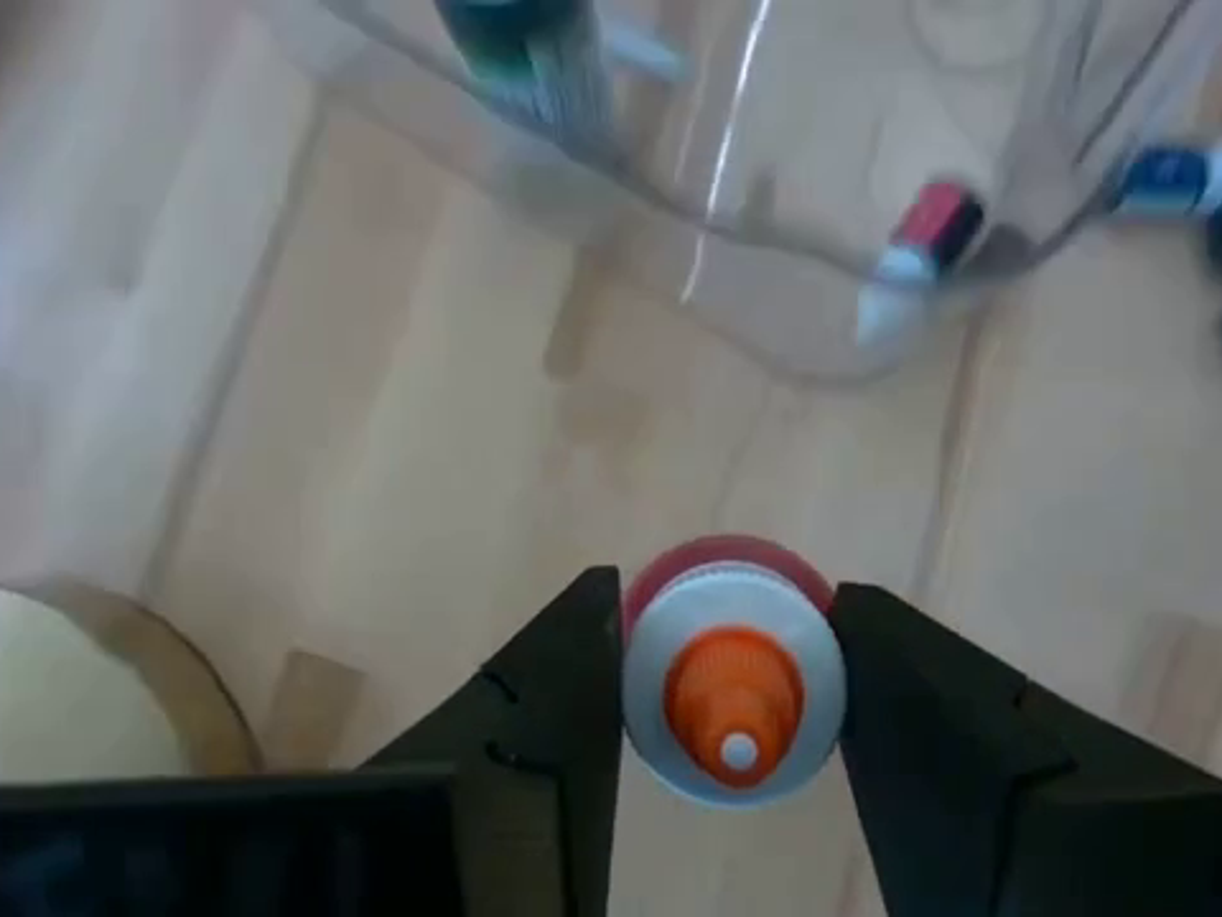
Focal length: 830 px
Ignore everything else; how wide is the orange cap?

1.5 centimetres

